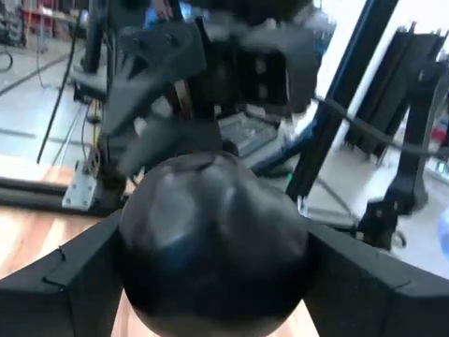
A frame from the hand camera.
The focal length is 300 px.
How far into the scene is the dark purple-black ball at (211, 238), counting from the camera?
74 mm

